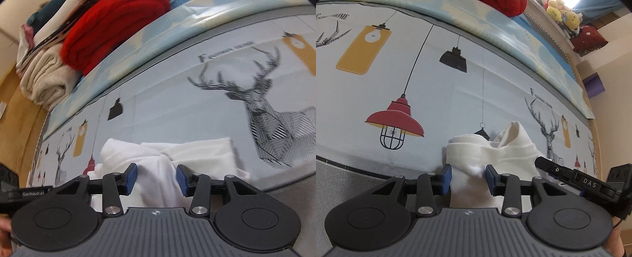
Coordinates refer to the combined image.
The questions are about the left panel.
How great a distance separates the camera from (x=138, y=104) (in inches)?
13.01

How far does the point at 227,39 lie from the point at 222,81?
0.13 metres

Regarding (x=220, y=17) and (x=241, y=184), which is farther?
(x=220, y=17)

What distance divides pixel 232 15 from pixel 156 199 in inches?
17.53

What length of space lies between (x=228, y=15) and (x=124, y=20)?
419mm

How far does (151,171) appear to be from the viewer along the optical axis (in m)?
0.14

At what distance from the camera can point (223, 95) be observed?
215mm

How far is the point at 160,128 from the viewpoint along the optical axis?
10.27 inches

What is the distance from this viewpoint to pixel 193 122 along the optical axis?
22.5 centimetres

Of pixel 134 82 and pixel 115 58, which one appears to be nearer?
pixel 134 82

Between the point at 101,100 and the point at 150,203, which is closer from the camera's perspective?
the point at 150,203

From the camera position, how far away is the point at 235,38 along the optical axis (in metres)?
0.25

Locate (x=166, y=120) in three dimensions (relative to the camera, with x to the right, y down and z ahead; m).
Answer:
(0.017, -0.021, 0.258)

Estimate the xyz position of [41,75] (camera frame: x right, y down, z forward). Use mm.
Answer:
(-750, -371, 688)

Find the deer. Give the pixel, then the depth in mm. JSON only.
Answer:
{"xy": [272, 110], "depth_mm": 158}

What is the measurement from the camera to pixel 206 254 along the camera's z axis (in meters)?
0.03

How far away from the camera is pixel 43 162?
2.163 ft

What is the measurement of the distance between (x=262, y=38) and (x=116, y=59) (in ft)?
1.72
